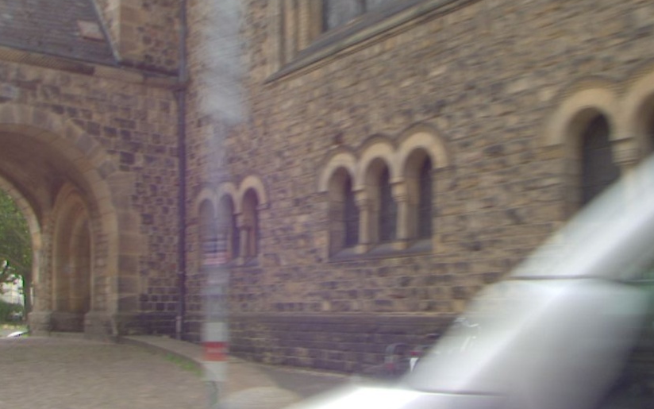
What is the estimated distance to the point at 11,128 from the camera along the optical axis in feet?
59.2

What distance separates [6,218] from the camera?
64183 mm

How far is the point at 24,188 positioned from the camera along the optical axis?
2331 cm

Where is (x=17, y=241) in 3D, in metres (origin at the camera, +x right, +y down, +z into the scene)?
(-29.00, 3.45, 73.24)

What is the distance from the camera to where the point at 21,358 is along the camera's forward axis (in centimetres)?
1478

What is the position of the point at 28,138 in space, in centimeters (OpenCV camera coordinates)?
(-741, -150, 1965)

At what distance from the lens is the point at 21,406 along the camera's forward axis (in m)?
10.2

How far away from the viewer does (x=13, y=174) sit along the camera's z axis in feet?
75.6

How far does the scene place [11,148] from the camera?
20720mm

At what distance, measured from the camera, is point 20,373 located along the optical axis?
13.0 metres

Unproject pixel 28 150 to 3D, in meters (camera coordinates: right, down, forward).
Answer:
(-7.75, -1.28, 20.51)

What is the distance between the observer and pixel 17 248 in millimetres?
78316
